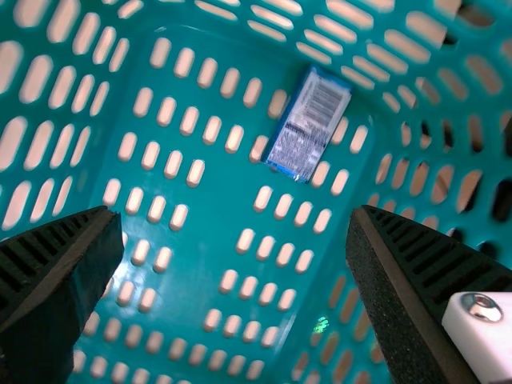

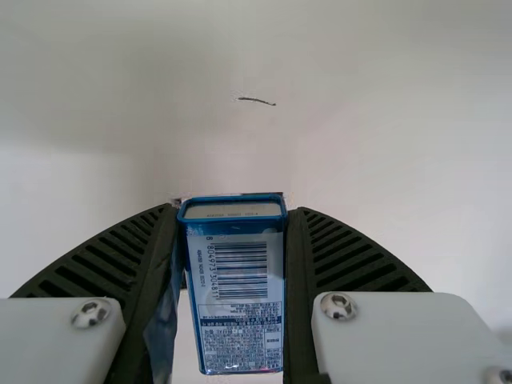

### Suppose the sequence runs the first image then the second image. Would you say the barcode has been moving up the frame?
no

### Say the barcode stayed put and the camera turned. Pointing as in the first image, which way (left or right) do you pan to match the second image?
right

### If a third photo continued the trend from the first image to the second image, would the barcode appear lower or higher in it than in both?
lower

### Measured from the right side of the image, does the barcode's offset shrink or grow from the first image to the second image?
grow

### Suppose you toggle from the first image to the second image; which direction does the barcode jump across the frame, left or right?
left

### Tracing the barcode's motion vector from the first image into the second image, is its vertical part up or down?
down

